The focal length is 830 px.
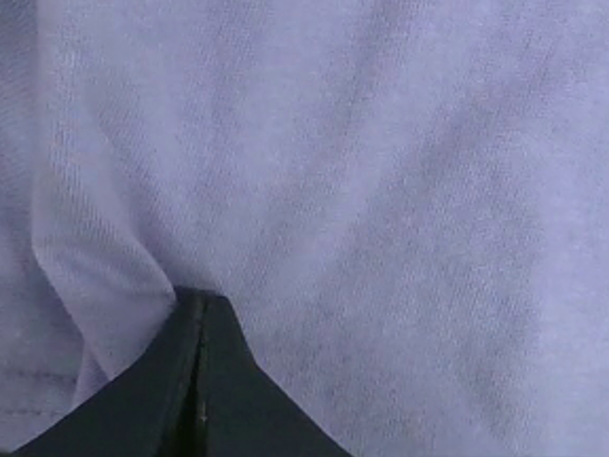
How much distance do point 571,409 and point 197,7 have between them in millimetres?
114

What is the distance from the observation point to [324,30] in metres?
0.146

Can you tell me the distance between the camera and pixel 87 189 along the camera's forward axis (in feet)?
0.450

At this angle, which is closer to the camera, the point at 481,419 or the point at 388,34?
the point at 388,34

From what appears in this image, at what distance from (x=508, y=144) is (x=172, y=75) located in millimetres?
65

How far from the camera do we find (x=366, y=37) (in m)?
0.148

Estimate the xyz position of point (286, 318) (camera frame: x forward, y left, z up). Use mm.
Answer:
(156, 4, -17)

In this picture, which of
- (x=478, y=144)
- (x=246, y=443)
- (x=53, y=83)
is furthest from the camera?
(x=478, y=144)

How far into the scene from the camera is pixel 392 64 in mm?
150

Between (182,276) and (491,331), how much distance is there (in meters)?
0.064

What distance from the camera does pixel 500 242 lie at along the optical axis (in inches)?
6.46

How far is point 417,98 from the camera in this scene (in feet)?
0.502

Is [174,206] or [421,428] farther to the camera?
[421,428]

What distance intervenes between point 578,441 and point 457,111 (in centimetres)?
7.8

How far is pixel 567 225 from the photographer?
0.169 metres

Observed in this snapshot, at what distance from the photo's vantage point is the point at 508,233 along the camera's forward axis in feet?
0.539

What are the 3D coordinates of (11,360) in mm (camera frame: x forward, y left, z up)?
(145, 53, -24)

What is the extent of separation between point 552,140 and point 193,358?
88 mm

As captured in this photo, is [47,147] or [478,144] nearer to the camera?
[47,147]

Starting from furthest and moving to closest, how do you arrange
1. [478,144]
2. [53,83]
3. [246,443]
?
[478,144] → [53,83] → [246,443]

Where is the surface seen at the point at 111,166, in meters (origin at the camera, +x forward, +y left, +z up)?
(0.138, 0.033, 0.011)

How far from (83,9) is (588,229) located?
0.107m

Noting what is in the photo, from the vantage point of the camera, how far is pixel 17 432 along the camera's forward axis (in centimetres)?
14.8
